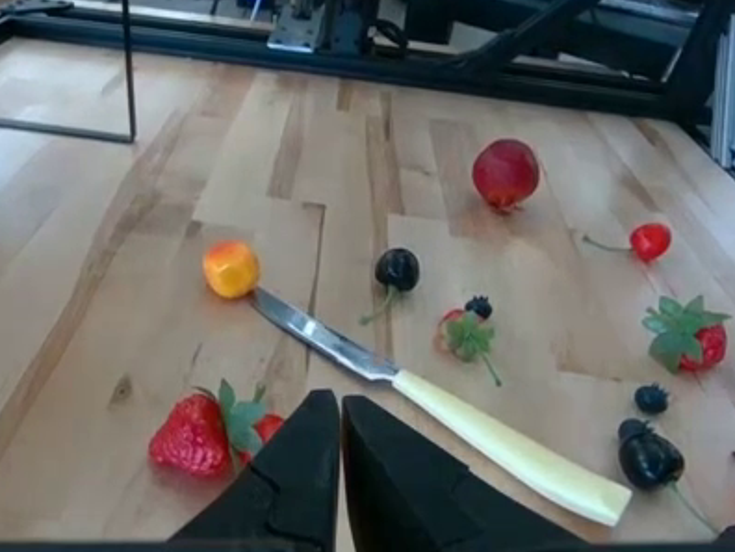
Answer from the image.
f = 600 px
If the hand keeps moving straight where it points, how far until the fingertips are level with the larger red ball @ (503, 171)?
341 millimetres
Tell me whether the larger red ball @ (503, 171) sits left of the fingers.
no
